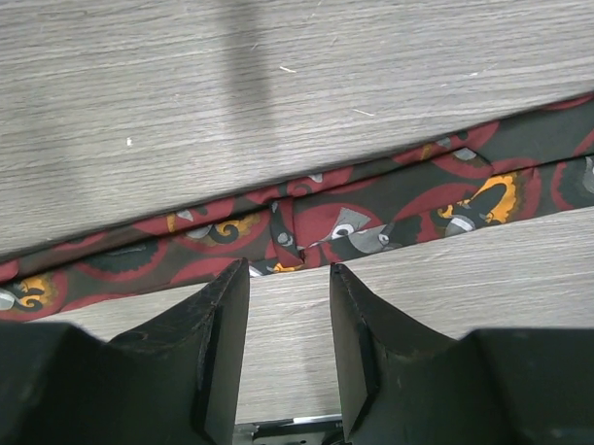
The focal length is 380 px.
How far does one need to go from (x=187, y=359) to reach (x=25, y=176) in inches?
8.52

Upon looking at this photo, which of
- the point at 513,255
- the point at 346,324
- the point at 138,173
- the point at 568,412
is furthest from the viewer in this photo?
the point at 513,255

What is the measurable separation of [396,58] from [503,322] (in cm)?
23.3

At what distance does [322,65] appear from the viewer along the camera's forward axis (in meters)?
0.195

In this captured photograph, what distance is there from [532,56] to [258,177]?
0.161 m

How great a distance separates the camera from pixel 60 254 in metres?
0.240

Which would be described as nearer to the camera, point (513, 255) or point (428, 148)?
point (428, 148)

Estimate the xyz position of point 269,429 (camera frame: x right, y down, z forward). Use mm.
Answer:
(-27, 206, 375)

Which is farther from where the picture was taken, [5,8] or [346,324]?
[5,8]

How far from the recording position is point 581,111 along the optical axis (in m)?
0.212

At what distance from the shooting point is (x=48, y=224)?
237 millimetres

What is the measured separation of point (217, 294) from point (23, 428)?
0.073 m

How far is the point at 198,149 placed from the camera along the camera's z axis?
0.216 m

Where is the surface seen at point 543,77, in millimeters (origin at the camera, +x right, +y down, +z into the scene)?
(134, -79, 205)

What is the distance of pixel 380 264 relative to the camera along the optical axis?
0.885 ft

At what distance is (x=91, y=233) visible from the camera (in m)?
0.240

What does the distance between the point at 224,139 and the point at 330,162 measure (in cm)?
6.2

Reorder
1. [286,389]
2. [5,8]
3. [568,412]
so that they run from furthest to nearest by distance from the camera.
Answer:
1. [286,389]
2. [5,8]
3. [568,412]

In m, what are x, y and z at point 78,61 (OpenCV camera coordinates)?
(-0.109, -0.080, 0.188)

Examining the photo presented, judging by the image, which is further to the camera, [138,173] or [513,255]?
[513,255]

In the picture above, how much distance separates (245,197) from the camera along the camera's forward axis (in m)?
0.229

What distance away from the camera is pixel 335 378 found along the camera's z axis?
0.338 m

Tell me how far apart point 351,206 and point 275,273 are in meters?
0.070
